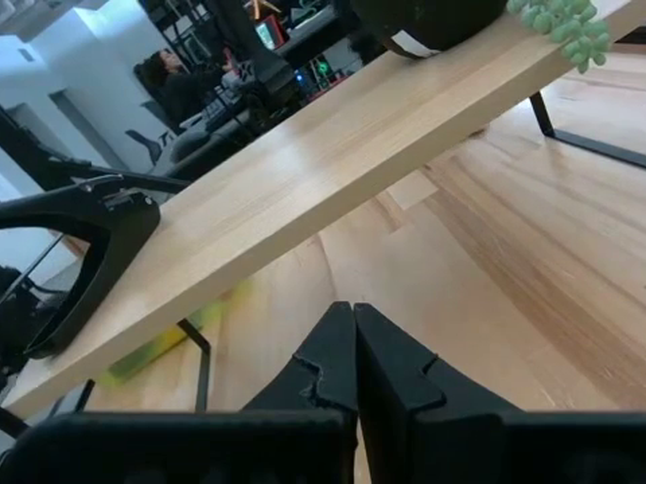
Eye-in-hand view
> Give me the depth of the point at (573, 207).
It's 324 mm away.
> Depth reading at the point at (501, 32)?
About 240 mm.
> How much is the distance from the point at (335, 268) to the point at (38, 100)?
Looks like 4244 mm.
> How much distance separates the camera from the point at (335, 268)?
437 mm from the camera.
